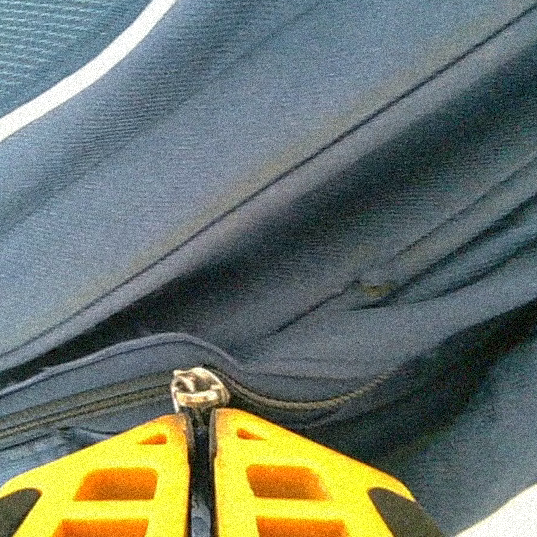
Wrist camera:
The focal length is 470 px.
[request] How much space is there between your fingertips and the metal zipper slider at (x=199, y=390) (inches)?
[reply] 0.4
